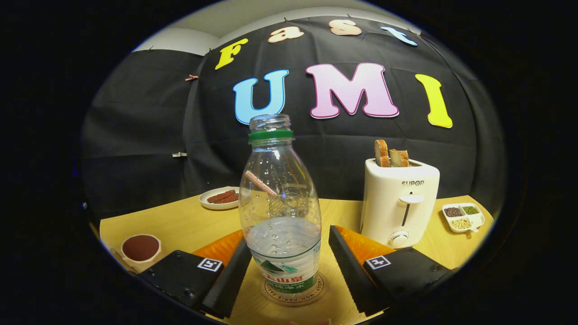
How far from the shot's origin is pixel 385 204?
160 millimetres

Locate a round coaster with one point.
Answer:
[294,294]

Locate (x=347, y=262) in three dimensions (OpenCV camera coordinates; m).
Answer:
(0.039, 0.076, 0.079)

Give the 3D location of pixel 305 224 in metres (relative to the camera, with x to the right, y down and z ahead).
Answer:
(0.009, 0.044, 0.095)

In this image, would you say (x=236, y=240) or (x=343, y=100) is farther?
(x=343, y=100)

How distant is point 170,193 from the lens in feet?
2.334

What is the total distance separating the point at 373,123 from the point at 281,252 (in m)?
0.515

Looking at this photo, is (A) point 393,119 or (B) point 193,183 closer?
(A) point 393,119

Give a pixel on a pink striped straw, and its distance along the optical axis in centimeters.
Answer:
(260, 183), 9.2 centimeters

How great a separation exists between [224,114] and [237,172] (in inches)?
14.64

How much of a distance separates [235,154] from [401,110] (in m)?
0.764

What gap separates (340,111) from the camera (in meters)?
0.476

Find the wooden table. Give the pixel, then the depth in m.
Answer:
(185, 225), 0.279 m

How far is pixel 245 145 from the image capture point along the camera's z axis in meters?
0.670

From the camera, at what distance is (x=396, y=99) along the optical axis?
1.264ft

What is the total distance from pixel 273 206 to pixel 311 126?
48.7 cm

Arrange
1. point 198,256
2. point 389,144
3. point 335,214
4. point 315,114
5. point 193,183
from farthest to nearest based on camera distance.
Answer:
1. point 193,183
2. point 315,114
3. point 389,144
4. point 335,214
5. point 198,256

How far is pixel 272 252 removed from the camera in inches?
3.52

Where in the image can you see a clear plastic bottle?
(282, 216)

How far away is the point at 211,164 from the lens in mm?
801

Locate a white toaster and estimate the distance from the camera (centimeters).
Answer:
(399, 201), 14.8 centimeters

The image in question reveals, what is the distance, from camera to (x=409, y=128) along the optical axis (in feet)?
1.268
